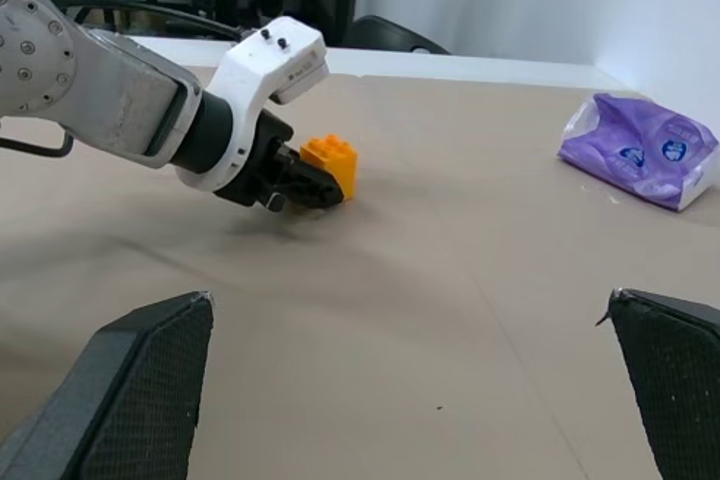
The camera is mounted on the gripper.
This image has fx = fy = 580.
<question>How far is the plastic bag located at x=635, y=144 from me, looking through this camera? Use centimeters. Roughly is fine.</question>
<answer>51</answer>
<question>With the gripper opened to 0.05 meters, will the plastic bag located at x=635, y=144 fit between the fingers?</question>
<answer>no</answer>
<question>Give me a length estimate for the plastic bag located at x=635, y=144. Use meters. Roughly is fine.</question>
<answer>0.13</answer>
